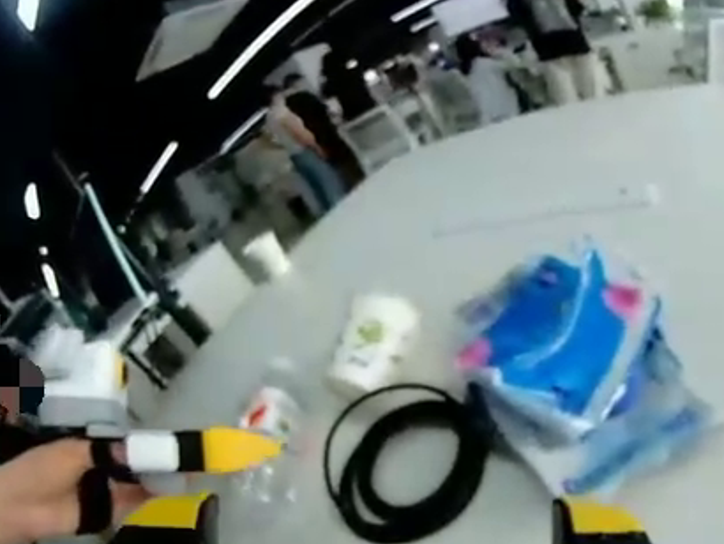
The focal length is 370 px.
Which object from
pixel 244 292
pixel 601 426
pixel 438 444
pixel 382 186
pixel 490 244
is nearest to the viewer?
pixel 601 426

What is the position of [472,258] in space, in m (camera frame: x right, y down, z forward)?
(0.123, -0.017, 0.409)

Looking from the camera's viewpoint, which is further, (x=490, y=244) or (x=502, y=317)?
(x=490, y=244)

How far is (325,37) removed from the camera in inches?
152.72

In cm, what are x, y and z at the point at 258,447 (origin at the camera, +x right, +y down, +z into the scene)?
(-6.4, 10.4, 20.2)

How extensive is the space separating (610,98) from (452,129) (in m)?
2.604

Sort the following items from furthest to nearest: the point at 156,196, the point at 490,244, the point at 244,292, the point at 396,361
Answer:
the point at 156,196
the point at 244,292
the point at 490,244
the point at 396,361

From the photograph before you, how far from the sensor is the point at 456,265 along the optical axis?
41.6 centimetres

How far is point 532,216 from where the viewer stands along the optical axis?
16.44 inches

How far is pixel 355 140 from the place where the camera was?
2.795 metres

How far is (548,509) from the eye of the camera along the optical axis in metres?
0.152

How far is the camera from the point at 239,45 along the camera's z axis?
11.794ft

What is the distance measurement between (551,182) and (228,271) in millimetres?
1966

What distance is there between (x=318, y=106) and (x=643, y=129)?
10.547 ft

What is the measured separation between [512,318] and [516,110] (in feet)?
9.608

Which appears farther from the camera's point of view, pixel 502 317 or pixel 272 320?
pixel 272 320

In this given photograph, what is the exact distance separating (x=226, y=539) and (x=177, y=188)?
4.954 meters

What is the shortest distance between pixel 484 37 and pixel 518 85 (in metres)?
0.538

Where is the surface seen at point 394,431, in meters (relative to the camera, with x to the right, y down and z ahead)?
(0.024, 0.117, 0.257)

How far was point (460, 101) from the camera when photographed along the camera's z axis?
2782 mm

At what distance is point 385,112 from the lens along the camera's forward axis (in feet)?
8.347

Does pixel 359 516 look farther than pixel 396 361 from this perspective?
No

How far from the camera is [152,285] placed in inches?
28.19
